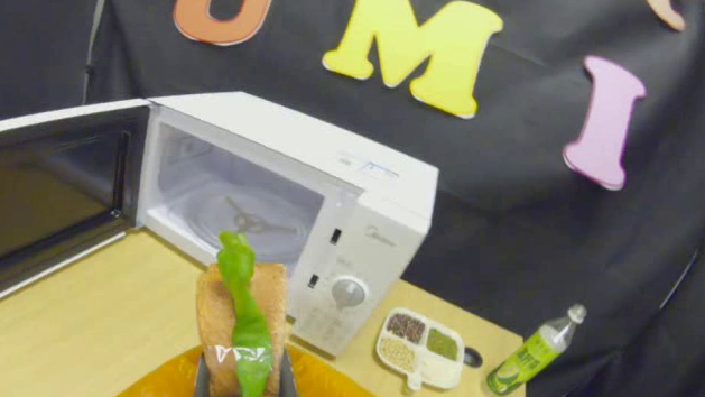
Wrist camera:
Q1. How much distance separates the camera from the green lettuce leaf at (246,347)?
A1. ~4.6 inches

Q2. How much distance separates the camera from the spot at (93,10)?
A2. ~29.1 inches

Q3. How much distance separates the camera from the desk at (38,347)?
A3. ~9.9 inches

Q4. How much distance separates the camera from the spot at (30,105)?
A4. ~28.3 inches

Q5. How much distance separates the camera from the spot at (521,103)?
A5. ~27.5 inches

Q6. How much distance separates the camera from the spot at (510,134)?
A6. ~28.4 inches

